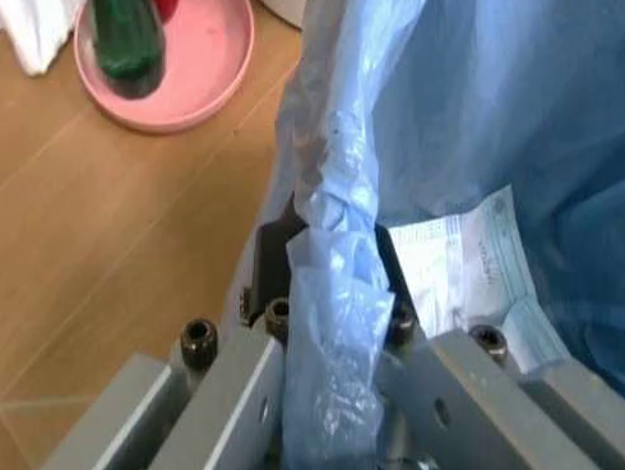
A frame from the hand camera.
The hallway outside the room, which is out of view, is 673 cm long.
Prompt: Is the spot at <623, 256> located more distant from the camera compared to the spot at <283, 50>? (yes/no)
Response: No.

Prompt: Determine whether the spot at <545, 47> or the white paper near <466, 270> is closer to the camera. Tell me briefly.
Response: The spot at <545, 47>, it seems.

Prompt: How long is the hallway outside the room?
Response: The hallway outside the room is 673 cm long.

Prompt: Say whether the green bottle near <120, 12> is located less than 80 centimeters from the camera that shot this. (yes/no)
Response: Yes.

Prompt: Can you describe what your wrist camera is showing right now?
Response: A gripper with grey jaws is at the bottom of the view, with a twisted length of translucent blue plastic running up between the jaws. To the right, the blue plastic opens out like a bag, with a crumpled white and pale blue item inside it. At the upper left, a pink round dish holding something green and something red sits on a light brown wood-like surface.

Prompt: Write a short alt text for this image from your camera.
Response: A robot gripper at a gathered blue plastic bag, with a pink dish on a wood-like surface nearby.

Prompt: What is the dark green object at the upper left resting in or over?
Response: It is in or over a round pink dish.

